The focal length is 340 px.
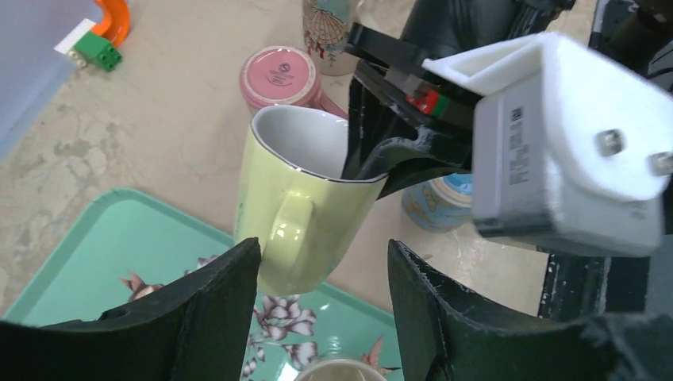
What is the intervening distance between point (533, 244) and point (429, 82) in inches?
2.59

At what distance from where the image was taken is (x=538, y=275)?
409mm

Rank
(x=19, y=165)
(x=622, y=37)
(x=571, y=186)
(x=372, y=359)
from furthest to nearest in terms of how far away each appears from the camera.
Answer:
1. (x=622, y=37)
2. (x=19, y=165)
3. (x=372, y=359)
4. (x=571, y=186)

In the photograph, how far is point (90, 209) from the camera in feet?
1.346

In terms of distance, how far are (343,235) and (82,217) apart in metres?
0.377

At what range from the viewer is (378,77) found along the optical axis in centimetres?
17.1

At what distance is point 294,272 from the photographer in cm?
19.2

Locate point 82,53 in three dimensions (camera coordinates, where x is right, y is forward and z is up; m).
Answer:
(-0.364, 0.472, 0.196)

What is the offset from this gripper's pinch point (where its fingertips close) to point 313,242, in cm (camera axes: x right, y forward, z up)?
(-0.8, 3.9, -0.3)

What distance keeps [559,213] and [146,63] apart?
0.576m

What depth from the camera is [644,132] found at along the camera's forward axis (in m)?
0.076

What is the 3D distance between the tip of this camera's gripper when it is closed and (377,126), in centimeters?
8.7

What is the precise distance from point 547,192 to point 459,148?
0.063 metres

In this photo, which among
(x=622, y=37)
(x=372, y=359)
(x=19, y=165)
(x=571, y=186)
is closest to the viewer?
(x=571, y=186)

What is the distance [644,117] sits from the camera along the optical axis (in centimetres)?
7.7

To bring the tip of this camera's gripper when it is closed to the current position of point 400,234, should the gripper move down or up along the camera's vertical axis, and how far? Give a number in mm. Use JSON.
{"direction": "down", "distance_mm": 27}

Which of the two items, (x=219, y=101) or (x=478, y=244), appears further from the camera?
(x=219, y=101)

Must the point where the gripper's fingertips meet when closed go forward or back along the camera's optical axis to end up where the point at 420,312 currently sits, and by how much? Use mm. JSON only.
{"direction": "back", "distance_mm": 59}

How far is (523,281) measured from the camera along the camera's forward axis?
0.407 m

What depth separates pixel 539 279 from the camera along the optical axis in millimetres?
407

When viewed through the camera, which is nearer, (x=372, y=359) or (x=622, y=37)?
(x=372, y=359)

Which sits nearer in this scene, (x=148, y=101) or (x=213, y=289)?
(x=213, y=289)

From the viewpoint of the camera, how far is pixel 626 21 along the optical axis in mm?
474

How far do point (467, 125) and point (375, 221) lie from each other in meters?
0.306

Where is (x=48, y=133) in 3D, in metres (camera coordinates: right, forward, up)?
(-0.399, 0.458, 0.081)

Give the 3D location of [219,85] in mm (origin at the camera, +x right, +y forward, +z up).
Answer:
(-176, 488, 155)

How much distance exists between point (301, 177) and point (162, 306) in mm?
96
